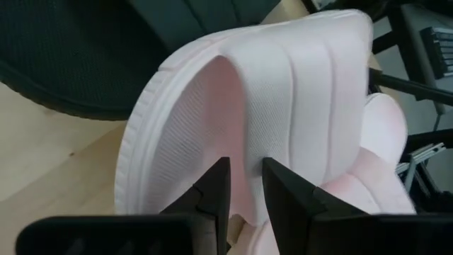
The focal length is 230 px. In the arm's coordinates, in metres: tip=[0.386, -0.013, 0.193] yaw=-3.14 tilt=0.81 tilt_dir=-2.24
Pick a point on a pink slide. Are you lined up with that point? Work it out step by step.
Pink slide: at (253, 95)
Going straight down, the gripper lands at: (248, 169)
Error right in the image ≈ -0.008 m (measured parallel to the ground, though from here the point appears right of the landing spot)
Error up in the image ≈ 0.031 m
Image right, in the arm's axes = (cos(yaw), sin(yaw)) = (cos(-3.14), sin(-3.14)) = (-1.000, -0.002)
Image up, in the arm's axes = (-sin(yaw), cos(yaw)) = (0.002, -1.000)
Move = error right * image right + error up * image up = -0.008 * (-1.000, -0.002) + 0.031 * (0.002, -1.000) = (0.008, -0.031) m
Target = tip + move = (0.386, -0.013) + (0.008, -0.031) = (0.394, -0.044) m
Length of the move = sqrt(0.008^2 + (-0.031)^2) = 0.032 m
Lined up (within 0.02 m)? 0.032 >= 0.02, so no
